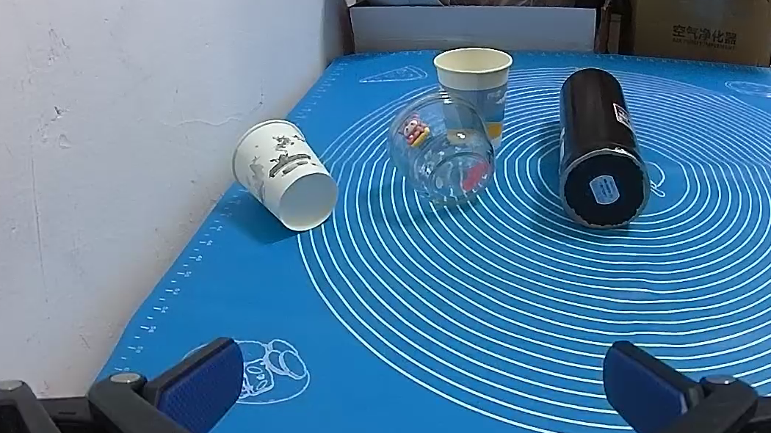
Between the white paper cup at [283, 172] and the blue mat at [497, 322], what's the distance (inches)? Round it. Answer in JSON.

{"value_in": 7}

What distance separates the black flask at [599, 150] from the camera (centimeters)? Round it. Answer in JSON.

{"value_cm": 37}

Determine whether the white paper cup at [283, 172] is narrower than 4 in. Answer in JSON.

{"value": true}

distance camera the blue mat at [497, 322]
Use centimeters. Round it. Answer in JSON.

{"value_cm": 33}

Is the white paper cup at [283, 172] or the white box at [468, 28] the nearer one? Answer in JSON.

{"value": "white paper cup"}

